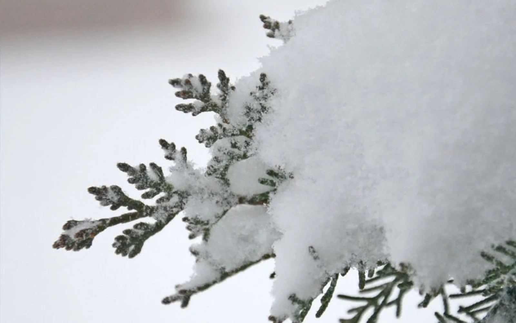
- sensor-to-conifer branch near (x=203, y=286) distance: 184 mm
